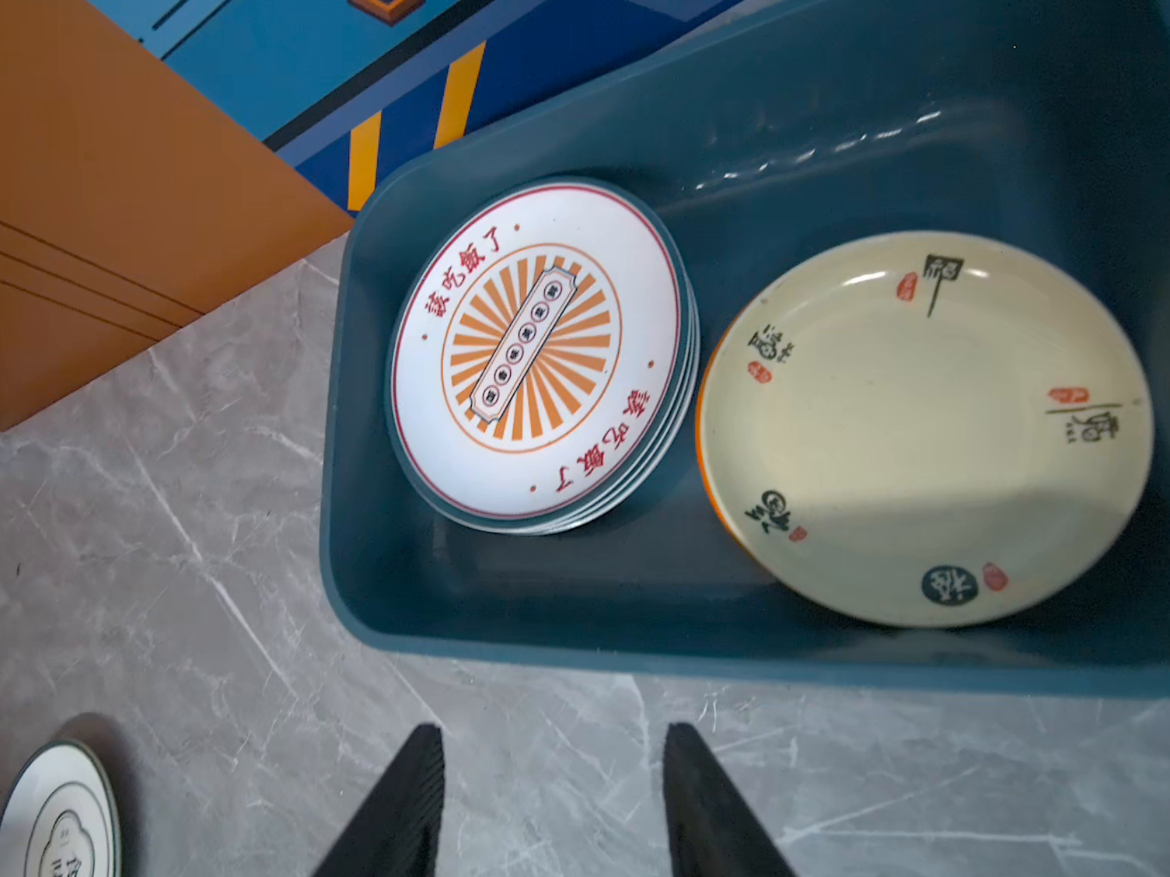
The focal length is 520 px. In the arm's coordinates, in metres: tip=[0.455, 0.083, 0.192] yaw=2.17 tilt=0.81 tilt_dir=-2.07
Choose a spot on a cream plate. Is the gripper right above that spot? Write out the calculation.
Cream plate: at (929, 425)
Going straight down, the gripper lands at: (674, 668)
Offset right in the image ≈ 0.099 m
Offset up in the image ≈ 0.088 m
Image right, in the arm's axes = (cos(yaw), sin(yaw)) = (cos(2.17), sin(2.17)) = (-0.564, 0.826)
Image up, in the arm's axes = (-sin(yaw), cos(yaw)) = (-0.826, -0.564)
Move = offset right × image right + offset up × image up = 0.099 × (-0.564, 0.826) + 0.088 × (-0.826, -0.564) = (-0.129, 0.032) m
Goal = tip + move = (0.455, 0.083) + (-0.129, 0.032) = (0.326, 0.115) m
Length of the move = √((-0.129)² + 0.032²) = 0.133 m
Lined up (within 0.02 m)? 0.133 ≥ 0.02, so no
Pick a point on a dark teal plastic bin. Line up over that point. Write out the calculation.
Dark teal plastic bin: at (1038, 124)
Going straight down, the gripper lands at: (674, 668)
Offset right in the image ≈ 0.153 m
Offset up in the image ≈ 0.203 m
Image right, in the arm's axes = (cos(yaw), sin(yaw)) = (cos(2.17), sin(2.17)) = (-0.564, 0.826)
Image up, in the arm's axes = (-sin(yaw), cos(yaw)) = (-0.826, -0.564)
Move = offset right × image right + offset up × image up = 0.153 × (-0.564, 0.826) + 0.203 × (-0.826, -0.564) = (-0.254, 0.012) m
Goal = tip + move = (0.455, 0.083) + (-0.254, 0.012) = (0.201, 0.095) m
Length of the move = √((-0.254)² + 0.012²) = 0.254 m
Lined up already (within 0.02 m)? 0.254 ≥ 0.02, so no
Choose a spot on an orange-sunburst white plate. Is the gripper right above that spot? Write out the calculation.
Orange-sunburst white plate: at (546, 338)
Going straight down, the gripper lands at: (674, 668)
Offset right in the image ≈ -0.066 m
Offset up in the image ≈ 0.146 m
Image right, in the arm's axes = (cos(yaw), sin(yaw)) = (cos(2.17), sin(2.17)) = (-0.564, 0.826)
Image up, in the arm's axes = (-sin(yaw), cos(yaw)) = (-0.826, -0.564)
Move = offset right × image right + offset up × image up = -0.066 × (-0.564, 0.826) + 0.146 × (-0.826, -0.564) = (-0.083, -0.137) m
Goal = tip + move = (0.455, 0.083) + (-0.083, -0.137) = (0.372, -0.054) m
Length of the move = √((-0.083)² + (-0.137)²) = 0.160 m
Lined up (within 0.02 m)? 0.160 ≥ 0.02, so no
